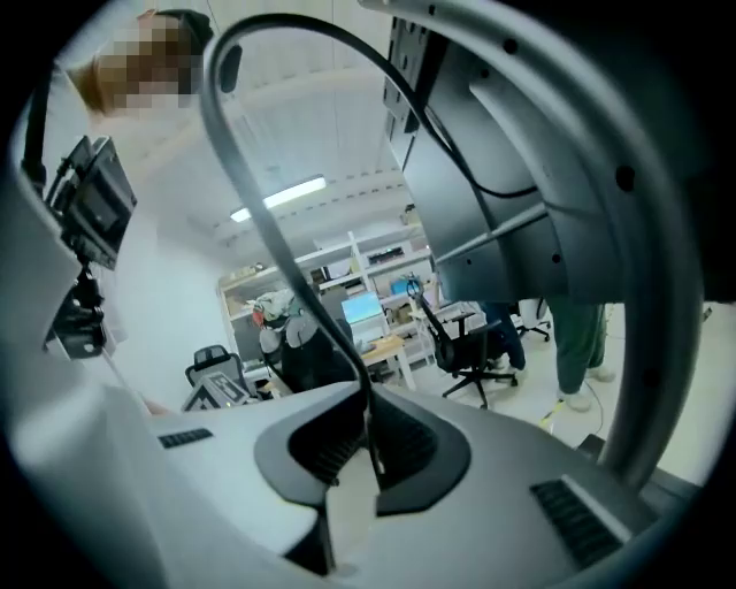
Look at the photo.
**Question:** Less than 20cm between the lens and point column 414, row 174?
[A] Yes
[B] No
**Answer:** [B]

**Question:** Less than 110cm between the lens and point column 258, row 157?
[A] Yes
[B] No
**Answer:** [B]

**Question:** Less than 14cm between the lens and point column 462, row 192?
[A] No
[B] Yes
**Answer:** [A]

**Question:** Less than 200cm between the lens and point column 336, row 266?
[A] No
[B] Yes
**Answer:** [A]

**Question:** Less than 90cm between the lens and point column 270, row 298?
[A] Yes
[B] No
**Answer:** [A]

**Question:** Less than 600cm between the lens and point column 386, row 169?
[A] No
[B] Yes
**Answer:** [B]

